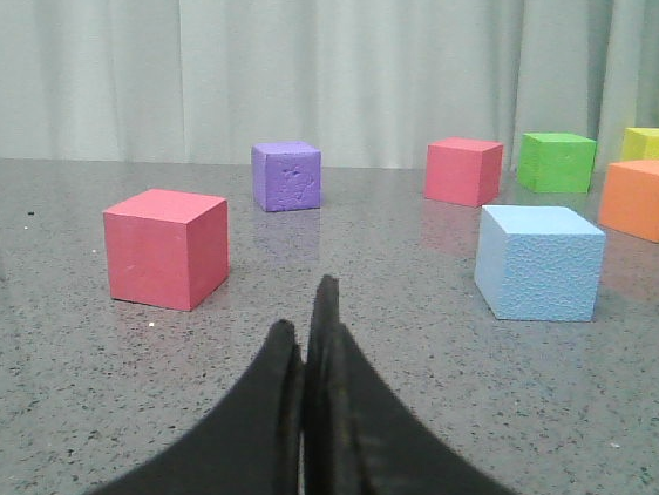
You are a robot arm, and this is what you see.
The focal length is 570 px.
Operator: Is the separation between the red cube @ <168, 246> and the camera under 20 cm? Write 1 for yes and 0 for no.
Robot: 0
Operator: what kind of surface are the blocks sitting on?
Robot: a grey speckled, stone-like surface
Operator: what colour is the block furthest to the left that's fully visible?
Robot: It's a pinkish red.
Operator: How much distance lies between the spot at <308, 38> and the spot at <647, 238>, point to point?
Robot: 45.2 cm
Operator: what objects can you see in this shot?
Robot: Several coloured cubes on a speckled surface, a pale curtain-like backdrop and the dark gripper tips in front.
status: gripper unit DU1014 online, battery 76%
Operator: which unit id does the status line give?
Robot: DU1014
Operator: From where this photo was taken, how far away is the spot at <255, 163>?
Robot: 59.5 cm
